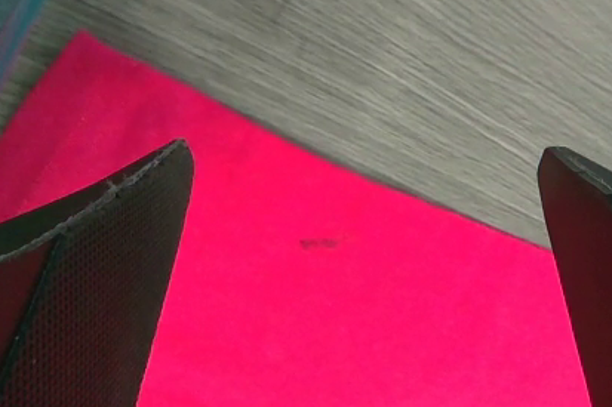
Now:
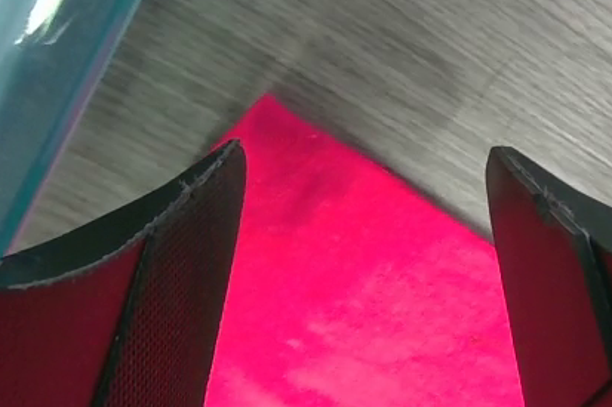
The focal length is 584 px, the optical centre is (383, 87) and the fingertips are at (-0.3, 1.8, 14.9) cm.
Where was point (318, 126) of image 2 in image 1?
[139, 63]
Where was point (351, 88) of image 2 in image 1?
[161, 23]
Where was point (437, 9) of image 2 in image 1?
out of view
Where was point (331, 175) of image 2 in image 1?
[154, 107]
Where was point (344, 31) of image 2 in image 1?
out of view
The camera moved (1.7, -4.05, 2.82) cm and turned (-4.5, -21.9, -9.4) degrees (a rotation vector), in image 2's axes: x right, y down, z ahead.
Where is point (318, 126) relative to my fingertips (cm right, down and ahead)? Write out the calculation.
Same point in image 1: (139, 63)
Lens distortion: small
Corrected for the turn = (139, 63) rotated by (4.5, 21.9, 9.4) degrees = (384, 1)
Shift in y = 1 - 126 = -125 px
Pixels from centre = 1 - 87 = -86 px
Depth = (focal length * move down - pixels from centre * move ahead) / shift = (584 * (-4.05) - (-86) * 2.82) / (-125) = (-2365.2 - (-242.52)) / (-125) = -2122.68 / (-125) = 17.0 cm
Right of the camera = (x - centre x) * depth / focal length = (318 - 383) * 17.0 / 584 = -1.9 cm
Down from the camera = (y - centre y) * depth / focal length = (126 - 87) * 17.0 / 584 = 1.1 cm
Offset = (right, down, depth) - fingertips = (-1.9, 1.1, 17.0) - (-0.3, 1.8, 14.9) = (-1.6, -0.7, 2.1) cm
Would closing now pinch that exact spot? no
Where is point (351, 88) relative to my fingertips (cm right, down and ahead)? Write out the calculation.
Same point in image 1: (161, 23)
Lens distortion: small
Corrected for the turn = (161, 23) rotated by (4.5, 21.9, 9.4) degrees = (408, -35)
Shift in y = -35 - 88 = -123 px
Pixels from centre = -35 - 87 = -122 px
Depth = (focal length * move down - pixels from centre * move ahead) / shift = (584 * (-4.05) - (-122) * 2.82) / (-123) = (-2365.2 - (-344.04)) / (-123) = -2021.16 / (-123) = 16.4 cm
Right of the camera = (x - centre x) * depth / focal length = (351 - 383) * 16.4 / 584 = -0.9 cm
Down from the camera = (y - centre y) * depth / focal length = (88 - 87) * 16.4 / 584 = 0.0 cm
Offset = (right, down, depth) - fingertips = (-0.9, 0.0, 16.4) - (-0.3, 1.8, 14.9) = (-0.6, -1.8, 1.5) cm
Would closing now pinch that exact spot? no
